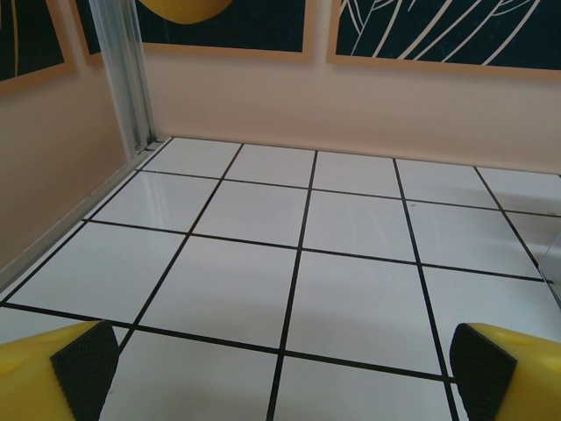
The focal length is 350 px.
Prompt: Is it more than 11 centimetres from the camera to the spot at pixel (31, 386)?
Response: nope

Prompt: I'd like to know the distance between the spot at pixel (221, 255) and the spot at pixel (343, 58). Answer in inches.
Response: Best guess: 11.7 inches.

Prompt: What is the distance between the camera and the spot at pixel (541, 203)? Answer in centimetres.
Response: I'd estimate 36.7 centimetres.

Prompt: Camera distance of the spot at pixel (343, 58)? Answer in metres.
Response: Approximately 0.429 metres.

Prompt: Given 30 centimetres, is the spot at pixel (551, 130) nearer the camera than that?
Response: nope

